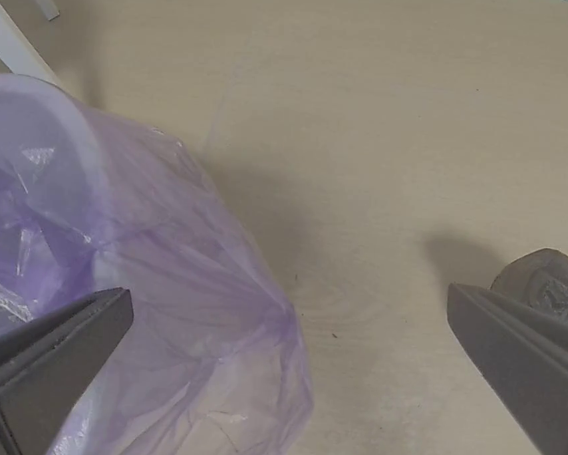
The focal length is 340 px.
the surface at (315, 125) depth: 39.6 centimeters.
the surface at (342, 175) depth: 37.6 centimeters.
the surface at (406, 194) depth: 36.4 centimeters.
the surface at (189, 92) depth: 42.5 centimeters.
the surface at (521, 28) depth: 41.3 centimeters.
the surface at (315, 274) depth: 35.1 centimeters.
